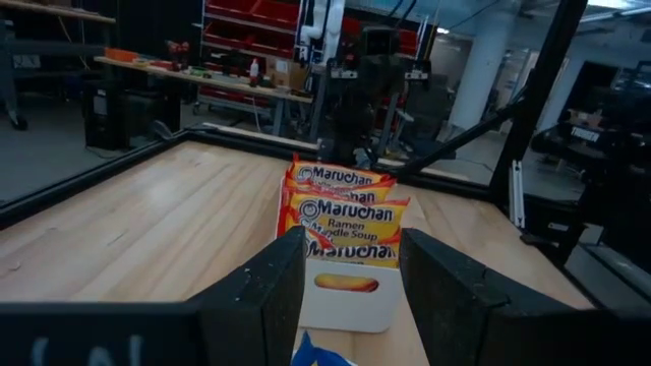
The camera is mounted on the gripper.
(1) Estimate depth: the surface at (136, 191). Give it in meters.
Solution: 0.46 m.
(2) Please report the distance between the lens and the surface at (501, 219). Give it in meters.
Solution: 0.67 m.
(3) Who's farther from the camera here, the surface at (99, 18) or the surface at (228, 155)?
Solution: The surface at (99, 18).
